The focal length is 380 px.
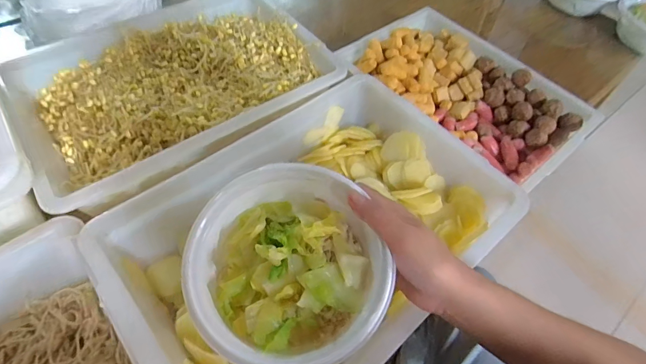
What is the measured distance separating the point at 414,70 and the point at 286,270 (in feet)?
1.177

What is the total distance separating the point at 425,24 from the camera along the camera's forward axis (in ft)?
2.023

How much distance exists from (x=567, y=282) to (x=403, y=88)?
1084mm

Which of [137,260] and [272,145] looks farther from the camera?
[272,145]

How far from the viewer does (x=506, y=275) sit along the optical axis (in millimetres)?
1344

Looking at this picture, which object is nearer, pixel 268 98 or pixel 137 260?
pixel 137 260

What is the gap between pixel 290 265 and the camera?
318 millimetres

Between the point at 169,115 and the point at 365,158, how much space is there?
26.2cm

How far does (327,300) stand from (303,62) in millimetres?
369

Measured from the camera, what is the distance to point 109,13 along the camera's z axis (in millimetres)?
557

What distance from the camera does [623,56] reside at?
66.8 centimetres

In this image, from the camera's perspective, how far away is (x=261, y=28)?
23.35 inches

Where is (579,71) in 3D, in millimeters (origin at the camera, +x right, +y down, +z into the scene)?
(445, -192, 649)

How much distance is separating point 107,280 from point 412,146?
0.362m

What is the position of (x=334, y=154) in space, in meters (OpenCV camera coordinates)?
(0.016, -0.036, 0.506)

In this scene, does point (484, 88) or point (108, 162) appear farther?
point (484, 88)

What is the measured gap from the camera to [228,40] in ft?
1.867

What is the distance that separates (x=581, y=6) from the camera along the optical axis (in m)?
0.677

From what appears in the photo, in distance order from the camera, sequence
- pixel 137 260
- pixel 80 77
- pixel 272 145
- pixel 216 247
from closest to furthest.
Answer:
pixel 216 247 → pixel 137 260 → pixel 272 145 → pixel 80 77

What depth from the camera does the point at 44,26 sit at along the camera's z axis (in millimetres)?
557

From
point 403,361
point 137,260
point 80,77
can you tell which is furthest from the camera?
point 403,361

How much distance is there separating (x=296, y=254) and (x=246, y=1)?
478 mm

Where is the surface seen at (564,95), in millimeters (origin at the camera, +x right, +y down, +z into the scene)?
(341, -123, 530)
